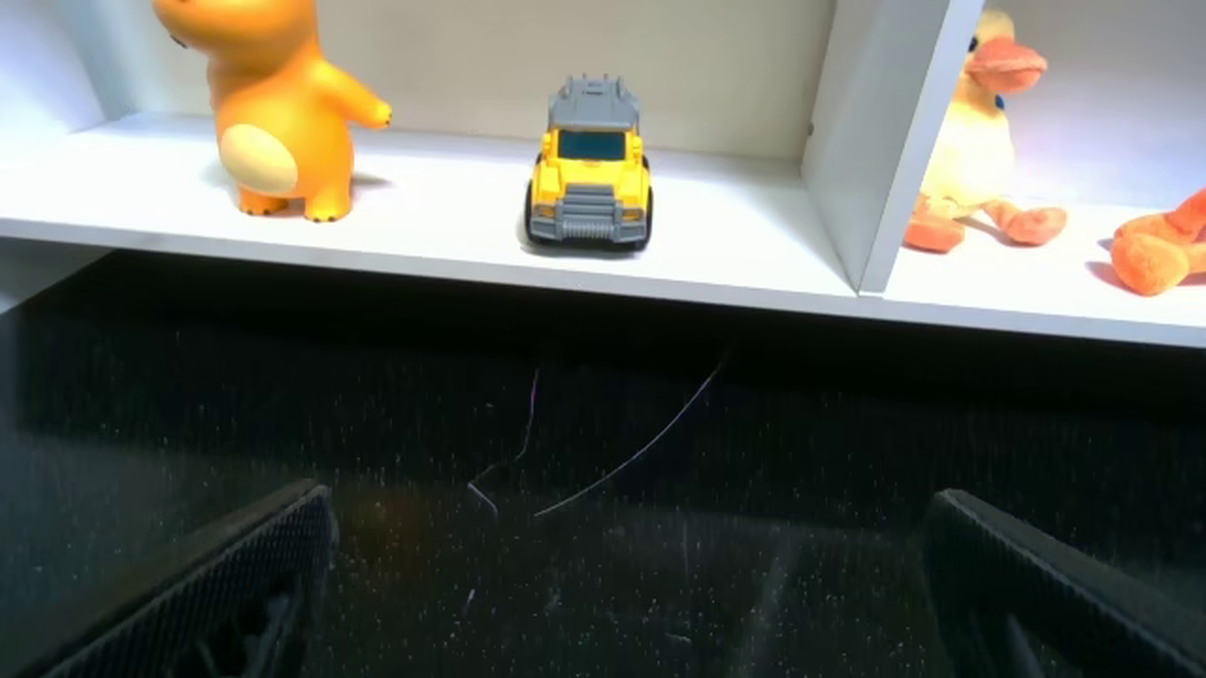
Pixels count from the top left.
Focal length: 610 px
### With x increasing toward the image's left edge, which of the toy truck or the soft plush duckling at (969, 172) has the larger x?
The toy truck

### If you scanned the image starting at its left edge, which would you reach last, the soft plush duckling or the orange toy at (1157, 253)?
The orange toy

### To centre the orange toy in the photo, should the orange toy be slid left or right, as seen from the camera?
Left

